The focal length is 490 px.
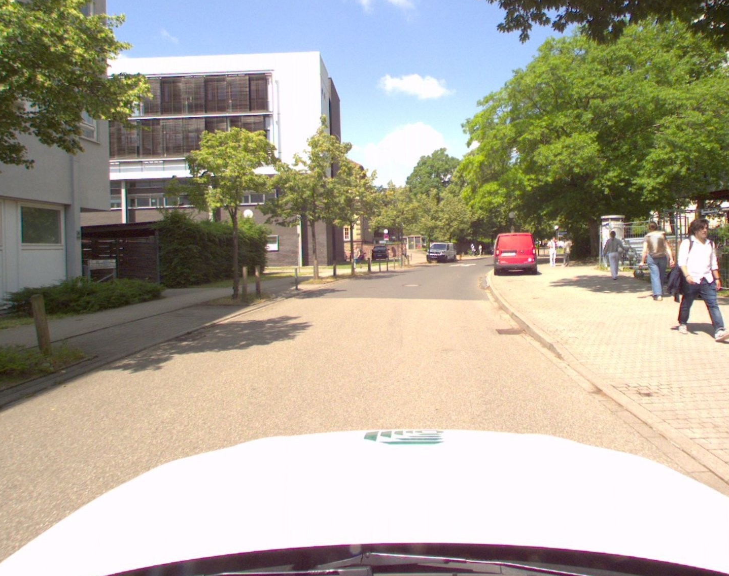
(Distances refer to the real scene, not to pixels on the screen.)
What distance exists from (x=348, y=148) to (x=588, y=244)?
24.9 metres

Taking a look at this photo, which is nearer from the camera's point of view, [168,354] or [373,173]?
[168,354]

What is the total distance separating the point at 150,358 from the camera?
7.62 m

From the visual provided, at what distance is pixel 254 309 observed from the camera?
44.3 feet

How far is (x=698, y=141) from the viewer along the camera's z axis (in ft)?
75.4

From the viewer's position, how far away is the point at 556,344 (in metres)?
6.89

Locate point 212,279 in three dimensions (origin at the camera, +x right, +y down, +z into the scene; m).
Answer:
(-6.79, -0.43, 22.84)

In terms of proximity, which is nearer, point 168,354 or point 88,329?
point 168,354

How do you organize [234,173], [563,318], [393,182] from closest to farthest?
[563,318], [234,173], [393,182]

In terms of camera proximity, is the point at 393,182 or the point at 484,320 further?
the point at 393,182

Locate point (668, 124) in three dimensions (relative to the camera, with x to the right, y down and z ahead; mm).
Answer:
(15551, -8200, 23435)

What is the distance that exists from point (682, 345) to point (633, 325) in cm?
142

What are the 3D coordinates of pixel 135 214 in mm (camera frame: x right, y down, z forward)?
(-18881, -6101, 41997)

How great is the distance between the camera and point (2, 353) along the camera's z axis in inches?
262

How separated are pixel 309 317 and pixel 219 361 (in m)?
3.86

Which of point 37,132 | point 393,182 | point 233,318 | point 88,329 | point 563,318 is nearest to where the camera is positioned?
point 37,132

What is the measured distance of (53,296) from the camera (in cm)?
1275

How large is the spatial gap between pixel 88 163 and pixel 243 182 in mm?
6661

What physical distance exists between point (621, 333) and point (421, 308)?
5132mm

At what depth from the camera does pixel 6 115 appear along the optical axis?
709cm

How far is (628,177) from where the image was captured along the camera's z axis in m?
27.7

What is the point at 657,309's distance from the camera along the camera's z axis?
8.95 metres

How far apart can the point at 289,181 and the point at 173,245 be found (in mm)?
5462
